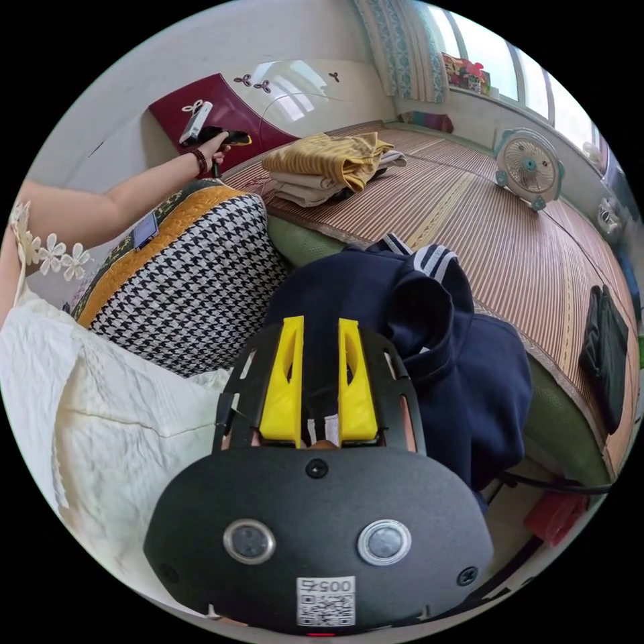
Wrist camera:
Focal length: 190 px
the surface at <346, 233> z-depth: 42.4 cm
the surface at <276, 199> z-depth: 55.8 cm
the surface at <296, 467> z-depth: 4.5 cm
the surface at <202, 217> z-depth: 36.5 cm
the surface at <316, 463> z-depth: 4.7 cm
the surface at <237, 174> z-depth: 61.7 cm
